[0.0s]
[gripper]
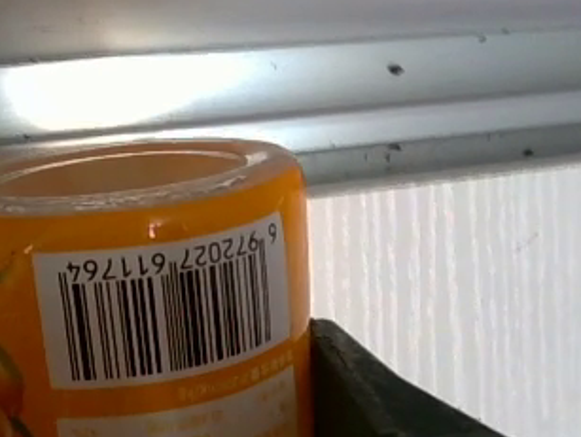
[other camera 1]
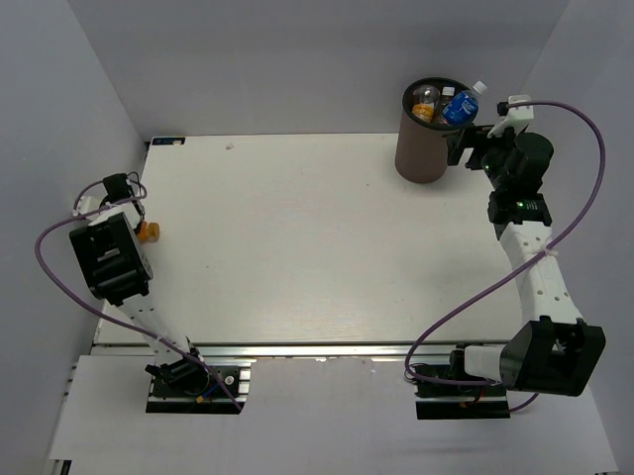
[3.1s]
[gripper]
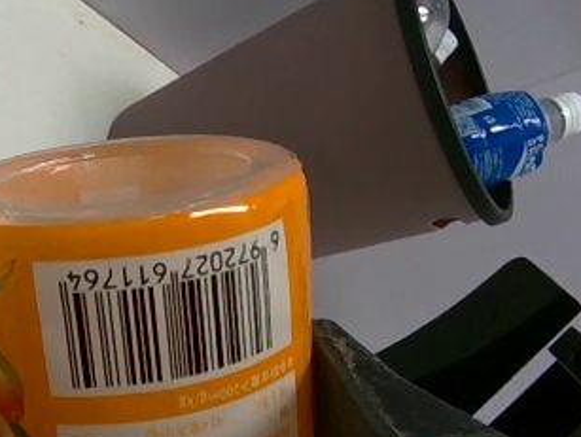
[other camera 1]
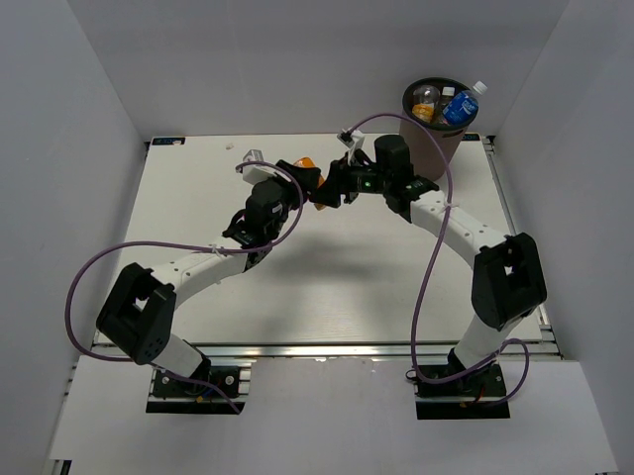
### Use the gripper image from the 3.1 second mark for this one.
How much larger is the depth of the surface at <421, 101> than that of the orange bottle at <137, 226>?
~13.4 inches

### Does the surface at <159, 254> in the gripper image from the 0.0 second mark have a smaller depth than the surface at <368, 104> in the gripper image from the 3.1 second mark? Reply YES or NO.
YES

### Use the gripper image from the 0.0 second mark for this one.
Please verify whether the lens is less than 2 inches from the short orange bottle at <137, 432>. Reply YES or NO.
NO

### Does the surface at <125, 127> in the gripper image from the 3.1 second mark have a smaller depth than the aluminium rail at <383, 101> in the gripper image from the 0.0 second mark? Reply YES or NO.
NO

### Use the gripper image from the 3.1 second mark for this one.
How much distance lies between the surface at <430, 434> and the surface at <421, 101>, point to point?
~14.3 inches

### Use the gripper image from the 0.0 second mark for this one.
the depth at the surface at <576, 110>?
~8.5 inches

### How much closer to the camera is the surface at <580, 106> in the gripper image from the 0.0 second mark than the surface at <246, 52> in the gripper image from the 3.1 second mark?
11.9 inches

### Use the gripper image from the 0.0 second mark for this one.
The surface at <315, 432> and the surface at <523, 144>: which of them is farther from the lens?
the surface at <523, 144>

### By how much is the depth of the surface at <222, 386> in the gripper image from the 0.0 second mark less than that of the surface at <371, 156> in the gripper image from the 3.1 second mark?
13.9 inches

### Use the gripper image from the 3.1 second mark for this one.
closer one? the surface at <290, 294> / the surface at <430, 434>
the surface at <430, 434>

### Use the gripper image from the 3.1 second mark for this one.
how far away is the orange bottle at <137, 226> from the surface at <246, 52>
~17.3 inches

